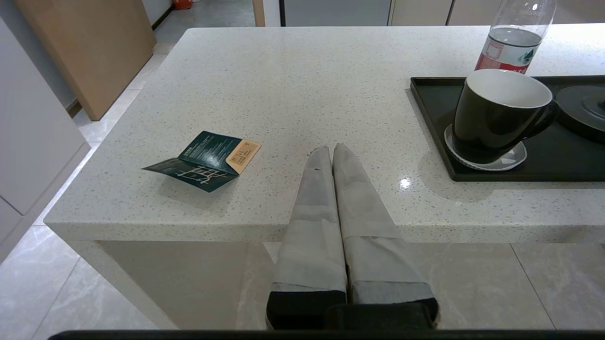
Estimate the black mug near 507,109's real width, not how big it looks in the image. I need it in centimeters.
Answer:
About 10.8 cm.
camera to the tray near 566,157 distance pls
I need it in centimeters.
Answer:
41.8 cm from the camera.
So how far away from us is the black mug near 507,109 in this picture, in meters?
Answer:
It's about 0.333 m away.
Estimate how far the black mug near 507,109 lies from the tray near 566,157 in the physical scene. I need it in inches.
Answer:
I get 6.6 in.
